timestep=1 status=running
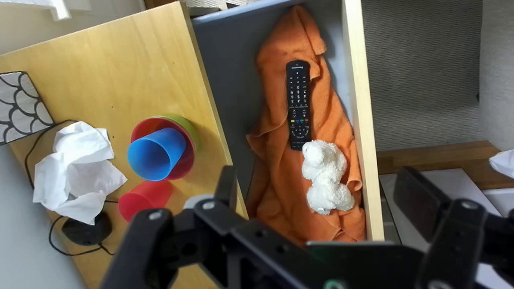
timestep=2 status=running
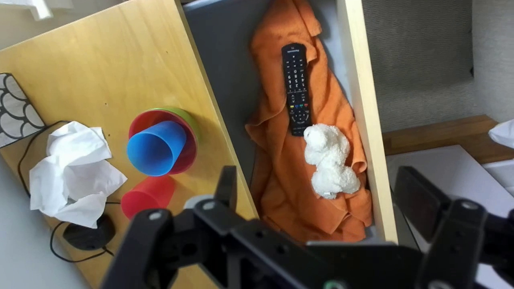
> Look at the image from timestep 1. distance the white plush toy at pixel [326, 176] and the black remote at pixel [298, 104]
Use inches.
It comes to 6.9 inches.
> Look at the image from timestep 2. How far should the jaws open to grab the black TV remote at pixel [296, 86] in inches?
The black TV remote at pixel [296, 86]: about 2.0 inches.
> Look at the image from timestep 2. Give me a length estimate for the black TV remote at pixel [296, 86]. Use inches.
Approximately 8.3 inches.
